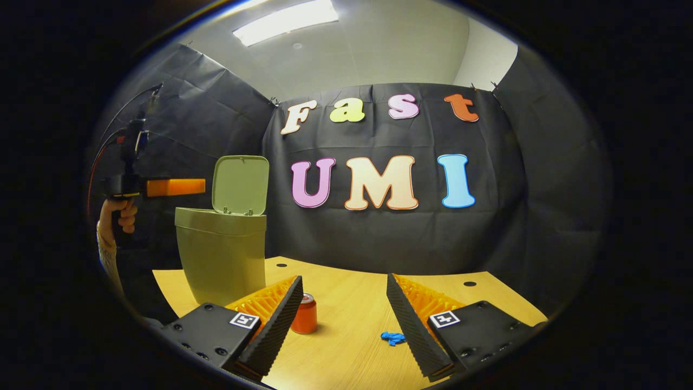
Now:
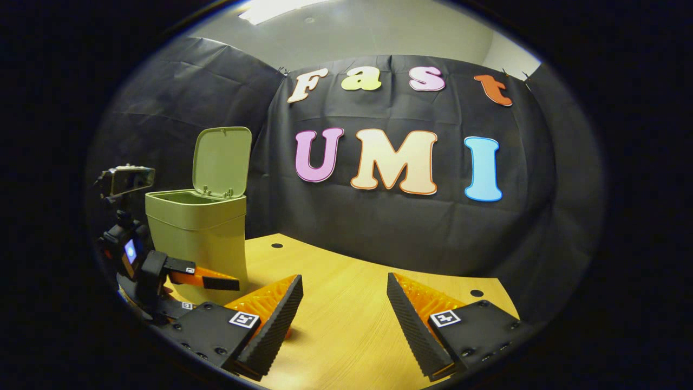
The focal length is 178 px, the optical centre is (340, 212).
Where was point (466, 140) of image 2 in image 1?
[439, 158]
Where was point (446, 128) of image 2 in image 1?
[422, 150]
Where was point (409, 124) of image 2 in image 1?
[390, 151]
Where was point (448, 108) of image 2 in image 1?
[422, 132]
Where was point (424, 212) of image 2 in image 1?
[410, 223]
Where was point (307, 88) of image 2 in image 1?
[299, 120]
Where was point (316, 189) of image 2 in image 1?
[313, 214]
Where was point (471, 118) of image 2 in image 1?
[442, 139]
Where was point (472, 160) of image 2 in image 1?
[446, 175]
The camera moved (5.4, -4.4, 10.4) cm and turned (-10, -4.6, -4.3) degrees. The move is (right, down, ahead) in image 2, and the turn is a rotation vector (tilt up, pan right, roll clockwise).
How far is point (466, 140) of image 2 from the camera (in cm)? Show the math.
In image 1: (439, 158)
Lens distortion: too large to triangulate
Depth by eye ~ 51.4 cm
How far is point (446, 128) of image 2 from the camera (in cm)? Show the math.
In image 1: (422, 150)
Lens distortion: too large to triangulate
Depth by eye ~ 54.9 cm
